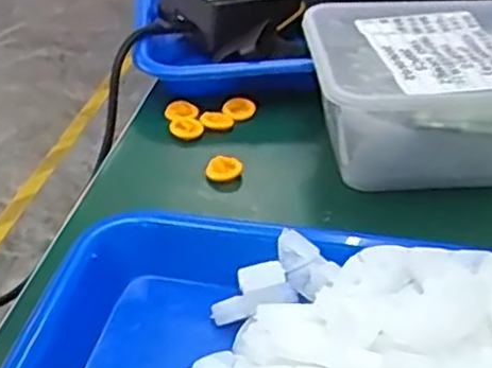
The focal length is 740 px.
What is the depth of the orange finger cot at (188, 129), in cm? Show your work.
Edges: (168, 124), (204, 132)
True size: about 2.2 cm
Apparent size = sqrt((204 - 168)^2 + (132 - 124)^2) = 37 px
Distance = focal length * true size / apparent size = 740 * 2.2 / 37 = 44.0 cm
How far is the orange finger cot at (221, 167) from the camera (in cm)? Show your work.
Edges: (204, 168), (243, 168)
True size: about 2.1 cm
Apparent size = 243 - 204 = 39 px
Distance = focal length * true size / apparent size = 740 * 2.1 / 39 = 39.8 cm
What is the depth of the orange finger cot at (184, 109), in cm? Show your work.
Edges: (163, 114), (200, 110)
True size: about 2.2 cm
Apparent size = sqrt((200 - 163)^2 + (114 - 110)^2) = 37 px
Distance = focal length * true size / apparent size = 740 * 2.2 / 37 = 44.0 cm
